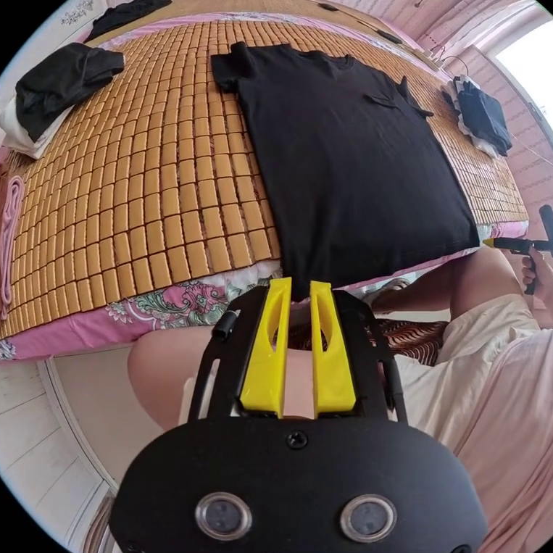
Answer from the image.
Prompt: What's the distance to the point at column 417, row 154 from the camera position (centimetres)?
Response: Around 33.5 cm.

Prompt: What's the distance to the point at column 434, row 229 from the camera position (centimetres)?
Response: Around 31.2 cm.

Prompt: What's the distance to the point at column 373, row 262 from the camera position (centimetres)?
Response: Around 28.5 cm.

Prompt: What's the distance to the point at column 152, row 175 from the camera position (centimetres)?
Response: Around 23.7 cm.

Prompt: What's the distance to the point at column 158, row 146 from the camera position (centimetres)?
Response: Around 24.3 cm.

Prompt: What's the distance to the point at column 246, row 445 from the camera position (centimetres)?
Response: Around 4.4 cm.

